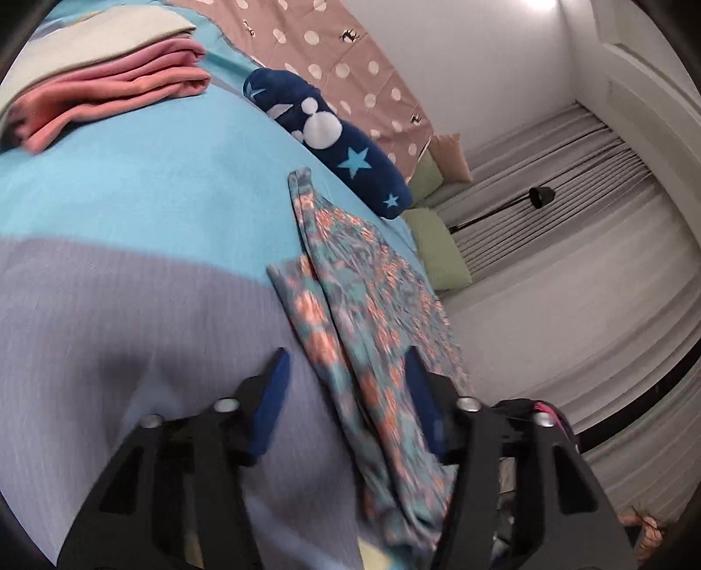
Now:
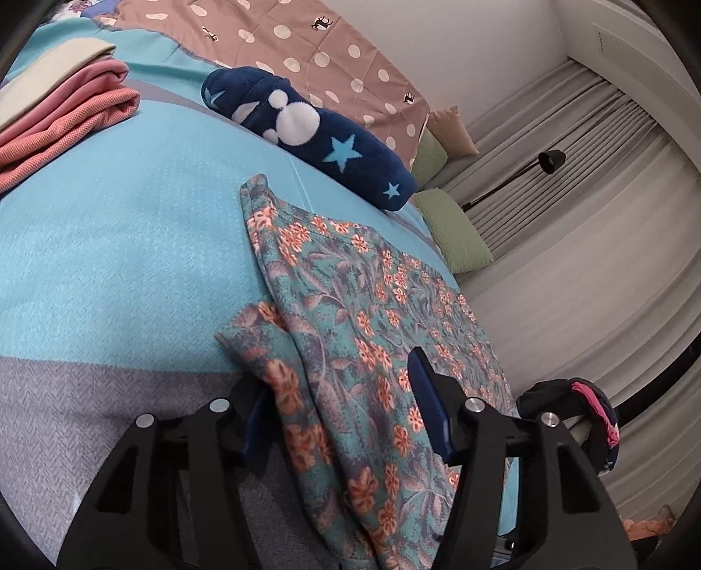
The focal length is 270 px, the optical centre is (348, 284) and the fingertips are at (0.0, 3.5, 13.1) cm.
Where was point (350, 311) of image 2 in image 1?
[364, 276]
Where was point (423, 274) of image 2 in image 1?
[409, 273]
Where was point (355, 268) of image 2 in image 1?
[366, 251]
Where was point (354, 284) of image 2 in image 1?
[365, 261]
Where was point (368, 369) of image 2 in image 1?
[372, 317]
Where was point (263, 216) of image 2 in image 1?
[307, 199]
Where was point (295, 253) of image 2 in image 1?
[325, 230]
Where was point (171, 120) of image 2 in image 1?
[233, 106]
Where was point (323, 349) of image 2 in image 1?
[343, 294]
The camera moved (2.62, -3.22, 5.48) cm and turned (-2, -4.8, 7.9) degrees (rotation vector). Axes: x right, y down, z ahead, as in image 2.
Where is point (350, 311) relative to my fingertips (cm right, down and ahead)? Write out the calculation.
Match in image 1: (364, 276)
Lens distortion: small
Without the rotation = (364, 276) rotated by (2, 4.8, -7.9) degrees = (385, 263)
Disparity in y = 263 - 311 = -48 px
Pixels from centre = 263 - 284 = -21 px
Depth = (focal length · move down - pixels from centre · move ahead) / disparity = (270 · (-3.22) - (-21) · 5.48) / (-48) = (-869.4 - (-115.08)) / (-48) = -754.32 / (-48) = 15.7 cm
Right of the camera = (x - centre x) · depth / focal length = (350 - 348) · 15.7 / 270 = 0.1 cm
Down from the camera = (y - centre y) · depth / focal length = (311 - 284) · 15.7 / 270 = 1.6 cm
From the fingertips = (right, down, depth) - fingertips = (0.1, 1.6, 15.7) - (0.0, 3.5, 13.1) = (0.1, -1.9, 2.6) cm
Between the fingers? no
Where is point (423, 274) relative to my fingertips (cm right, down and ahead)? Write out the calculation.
Match in image 1: (409, 273)
Lens distortion: small
Without the rotation = (409, 273) rotated by (2, 4.8, -7.9) degrees = (431, 253)
Disparity in y = 253 - 274 = -21 px
Pixels from centre = 253 - 284 = -31 px
Depth = (focal length · move down - pixels from centre · move ahead) / disparity = (270 · (-3.22) - (-31) · 5.48) / (-21) = (-869.4 - (-169.88)) / (-21) = -699.52 / (-21) = 33.3 cm
Right of the camera ≈ 9.6 cm
Down from the camera ≈ -1.3 cm
From the fingertips = (right, down, depth) - fingertips = (9.6, -1.3, 33.3) - (0.0, 3.5, 13.1) = (9.6, -4.8, 20.2) cm
Between the fingers? no
